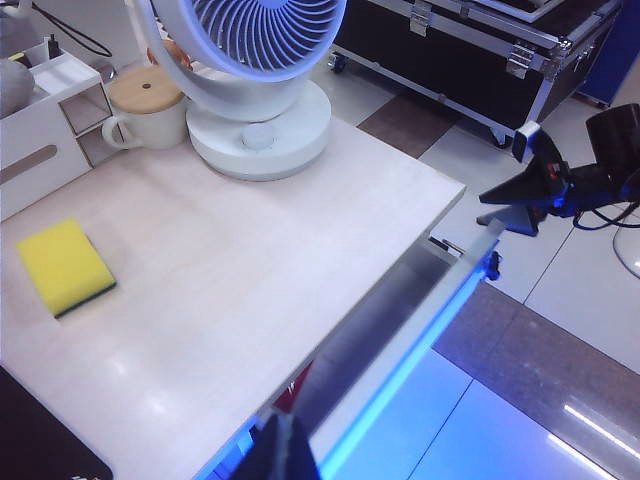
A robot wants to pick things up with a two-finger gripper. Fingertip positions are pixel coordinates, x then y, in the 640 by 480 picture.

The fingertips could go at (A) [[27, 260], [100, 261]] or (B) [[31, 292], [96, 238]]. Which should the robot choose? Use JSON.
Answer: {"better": "B", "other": "too_narrow"}

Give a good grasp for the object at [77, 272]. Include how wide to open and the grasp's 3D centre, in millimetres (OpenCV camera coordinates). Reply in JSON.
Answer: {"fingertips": [[28, 290], [106, 250]], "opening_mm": 89, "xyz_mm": [-295, 32, 519]}

